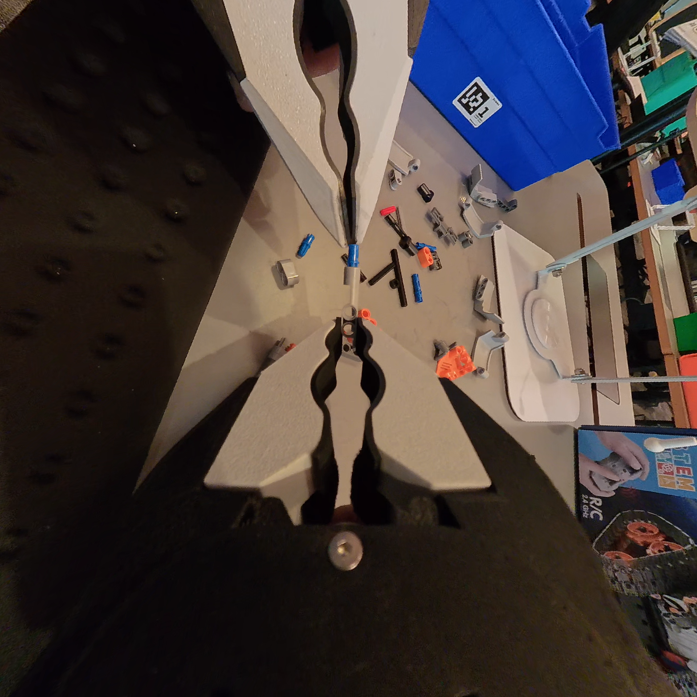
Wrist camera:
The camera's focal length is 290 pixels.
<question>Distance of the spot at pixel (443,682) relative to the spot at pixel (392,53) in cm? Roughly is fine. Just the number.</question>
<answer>16</answer>
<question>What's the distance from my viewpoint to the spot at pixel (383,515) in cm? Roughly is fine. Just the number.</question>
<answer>18</answer>
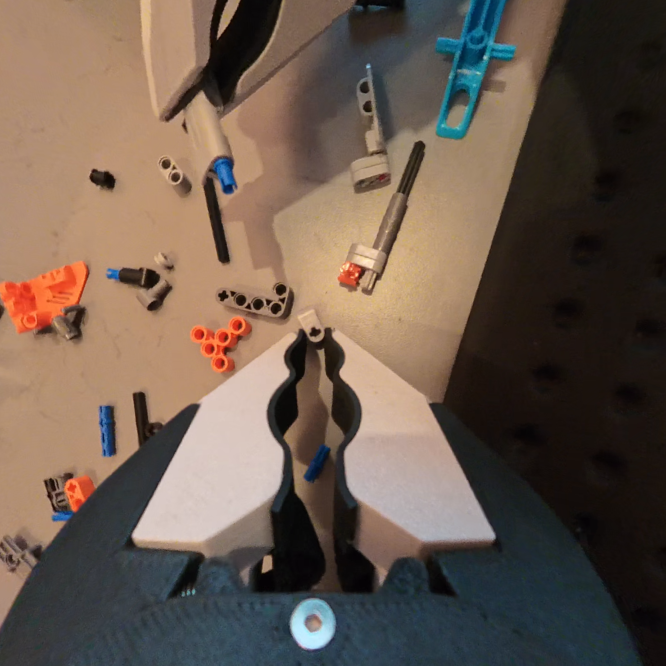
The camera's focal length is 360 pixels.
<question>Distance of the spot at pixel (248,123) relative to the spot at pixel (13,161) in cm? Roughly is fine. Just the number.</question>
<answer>13</answer>
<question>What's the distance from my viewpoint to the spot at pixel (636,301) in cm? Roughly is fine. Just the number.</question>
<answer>12</answer>
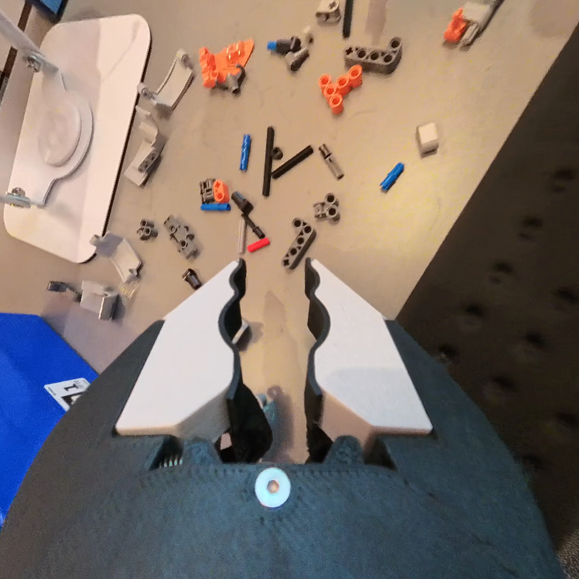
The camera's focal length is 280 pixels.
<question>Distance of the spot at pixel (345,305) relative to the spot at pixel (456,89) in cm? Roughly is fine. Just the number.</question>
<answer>14</answer>
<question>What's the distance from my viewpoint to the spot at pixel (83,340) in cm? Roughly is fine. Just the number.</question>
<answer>25</answer>
